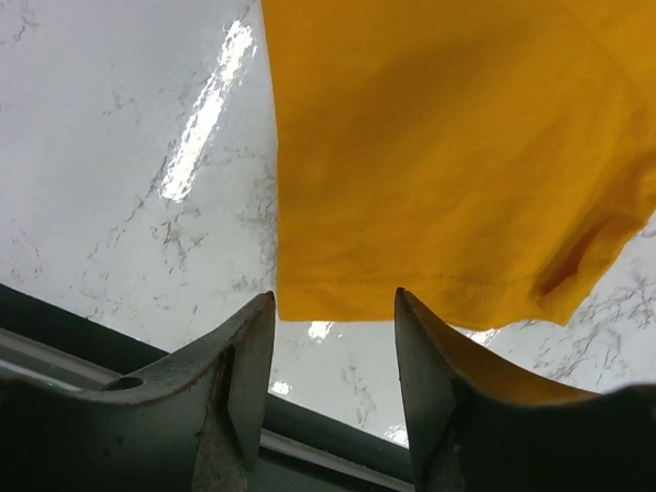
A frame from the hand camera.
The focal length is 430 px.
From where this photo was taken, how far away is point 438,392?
roughly 8.3 centimeters
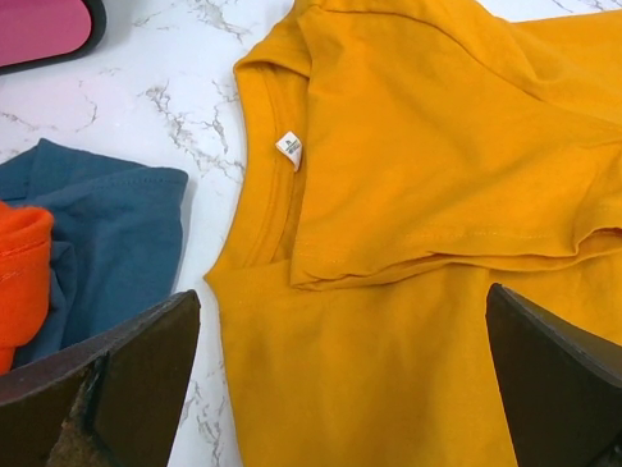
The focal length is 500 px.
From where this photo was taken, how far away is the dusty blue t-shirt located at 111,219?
roughly 23.9 centimeters
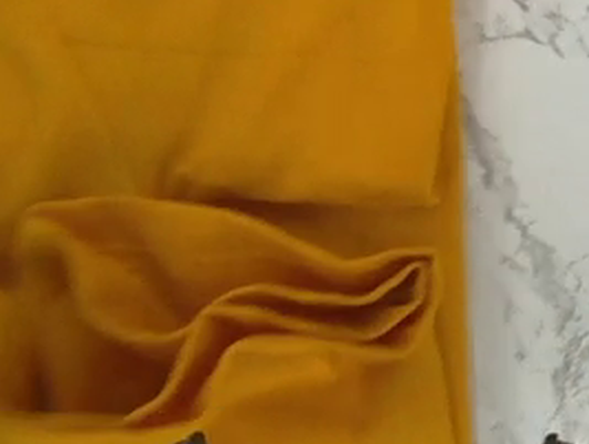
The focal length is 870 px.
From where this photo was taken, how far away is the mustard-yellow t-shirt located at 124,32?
roughly 23.4 centimeters
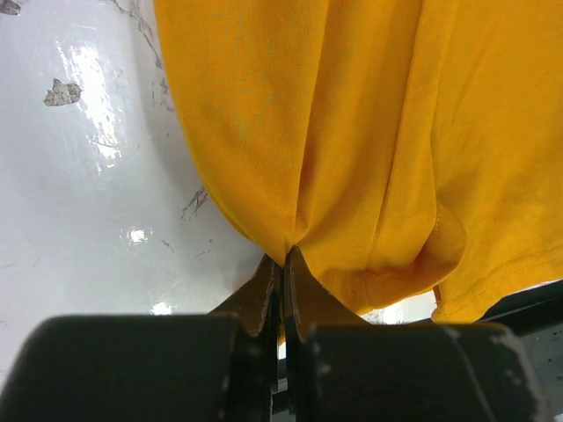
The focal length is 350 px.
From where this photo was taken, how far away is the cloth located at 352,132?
roughly 12.8 centimeters
